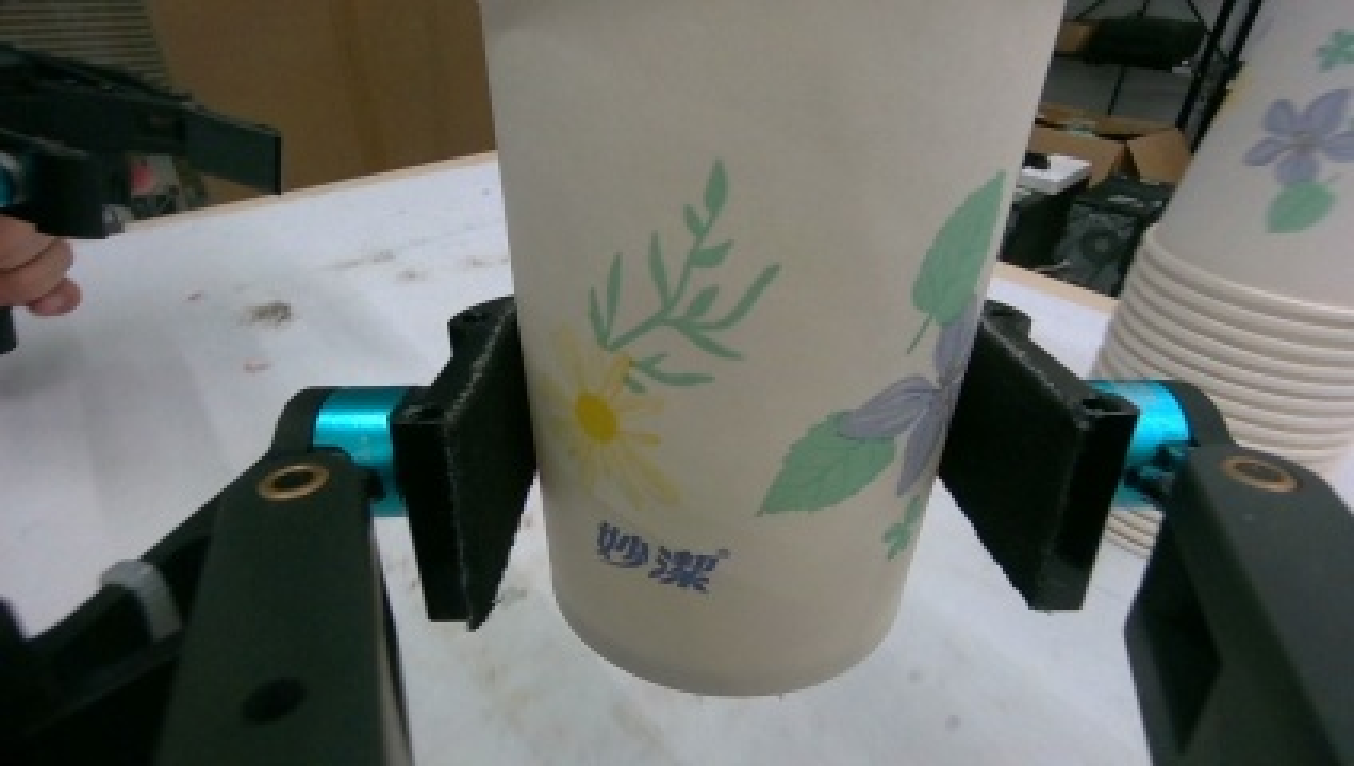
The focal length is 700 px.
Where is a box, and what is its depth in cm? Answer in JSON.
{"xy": [1132, 148], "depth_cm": 217.0}
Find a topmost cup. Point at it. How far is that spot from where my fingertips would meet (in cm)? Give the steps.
Where the fingertips would meet: pixel (731, 422), depth ~ 11.2 cm
Topmost cup: pixel (1256, 225), depth ~ 17.8 cm
Forward = object depth - fingertip depth = 17.8 - 11.2 = 6.6 cm
Right of the fingertips ~ 14.1 cm
Down from the fingertips ~ -4.7 cm
Distance = sqrt(forward**2 + right**2 + down**2) = sqrt(6.6**2 + 14.1**2 + (-4.7)**2) = 16.3 cm
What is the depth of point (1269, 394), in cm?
18.8
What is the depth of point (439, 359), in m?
0.321
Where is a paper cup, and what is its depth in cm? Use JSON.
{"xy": [758, 183], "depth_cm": 5.3}
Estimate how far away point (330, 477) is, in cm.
6.1
